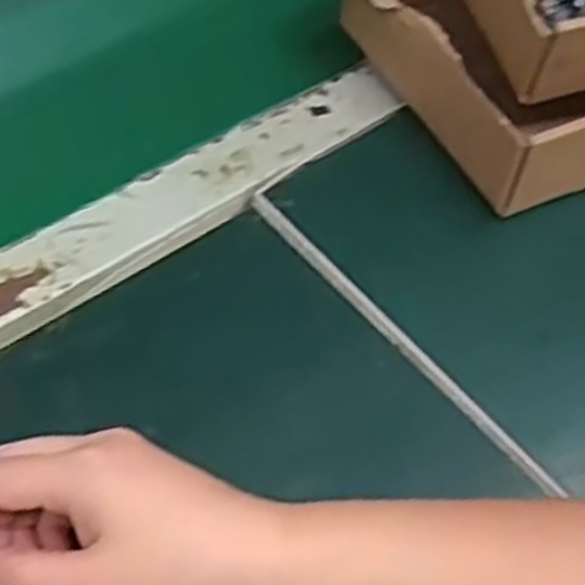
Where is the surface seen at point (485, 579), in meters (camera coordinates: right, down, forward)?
(0.071, 0.107, 0.358)

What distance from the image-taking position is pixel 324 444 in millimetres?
441

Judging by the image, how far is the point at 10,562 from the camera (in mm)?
346

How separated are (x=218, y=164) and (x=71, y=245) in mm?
89

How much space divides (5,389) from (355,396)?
0.16 metres

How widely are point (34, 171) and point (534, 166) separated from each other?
0.32m

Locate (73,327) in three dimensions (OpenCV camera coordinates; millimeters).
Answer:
(-102, 17, 447)

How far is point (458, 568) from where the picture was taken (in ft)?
1.18

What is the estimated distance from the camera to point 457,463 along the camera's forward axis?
0.43 meters

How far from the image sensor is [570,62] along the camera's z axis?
1.549 ft

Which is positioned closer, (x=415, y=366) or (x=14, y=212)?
(x=415, y=366)

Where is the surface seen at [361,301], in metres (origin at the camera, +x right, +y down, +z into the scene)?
(0.032, 0.005, 0.463)

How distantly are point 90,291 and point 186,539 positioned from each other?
0.16 metres

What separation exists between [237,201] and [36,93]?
20.0 cm

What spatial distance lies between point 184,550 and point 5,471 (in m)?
0.07

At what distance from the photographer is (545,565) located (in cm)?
35.8

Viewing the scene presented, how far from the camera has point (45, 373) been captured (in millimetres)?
431

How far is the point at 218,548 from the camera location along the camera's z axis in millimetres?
345

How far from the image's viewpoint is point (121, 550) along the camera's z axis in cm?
33.6
